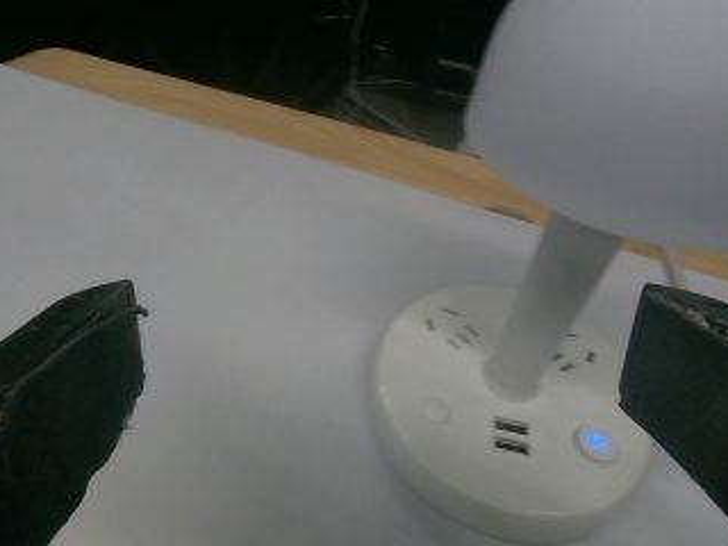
The distance of the blue button at 594,440 from point 433,399 is about 64 millimeters.
The distance of point 349,210 from point 685,369 is about 277 millimeters.
The distance of point 676,69 from point 396,48 is about 1945 millimeters.
The distance of point 599,226 from point 431,174 is about 310 millimeters.
The camera depth at point 676,69 is 99 millimeters.
The z-distance from the camera to the blue button at 594,440 is 200 millimeters.
